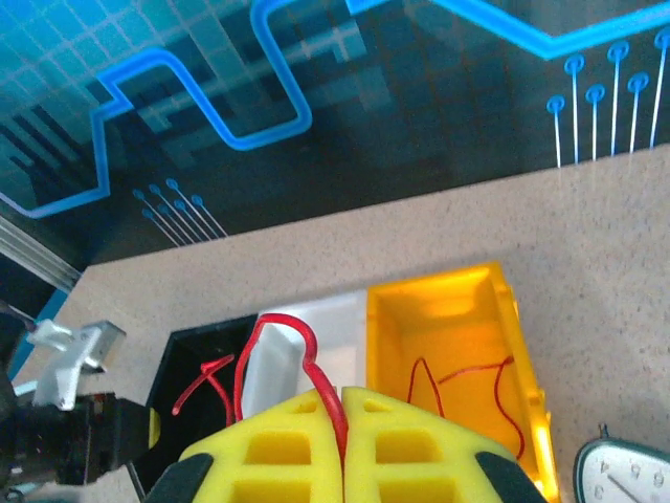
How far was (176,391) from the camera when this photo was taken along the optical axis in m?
0.438

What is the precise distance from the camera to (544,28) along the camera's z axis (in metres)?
0.380

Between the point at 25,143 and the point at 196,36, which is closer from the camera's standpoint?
the point at 196,36

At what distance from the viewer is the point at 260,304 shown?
0.554 meters

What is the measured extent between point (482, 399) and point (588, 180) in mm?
282

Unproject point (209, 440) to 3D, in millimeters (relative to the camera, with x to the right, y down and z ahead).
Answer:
(-21, 31, 68)

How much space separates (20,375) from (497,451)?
2.833 ft

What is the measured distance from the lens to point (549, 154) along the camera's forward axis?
1.570 feet

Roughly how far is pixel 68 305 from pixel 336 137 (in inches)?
24.53

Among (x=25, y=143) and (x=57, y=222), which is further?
(x=57, y=222)

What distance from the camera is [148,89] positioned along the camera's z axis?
501mm

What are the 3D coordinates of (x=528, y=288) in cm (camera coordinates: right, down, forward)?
(19.1, 3.3, 40.8)

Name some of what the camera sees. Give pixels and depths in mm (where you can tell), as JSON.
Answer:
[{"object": "red cable", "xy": [310, 347]}, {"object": "red strand", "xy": [478, 368]}, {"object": "yellow bin", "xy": [501, 288], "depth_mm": 333}]

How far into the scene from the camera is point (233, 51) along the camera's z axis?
17.62 inches

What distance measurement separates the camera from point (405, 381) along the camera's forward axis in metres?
0.388

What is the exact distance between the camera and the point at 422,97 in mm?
452

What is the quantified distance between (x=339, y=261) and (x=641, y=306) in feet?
1.068

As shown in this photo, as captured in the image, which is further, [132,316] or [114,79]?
[132,316]
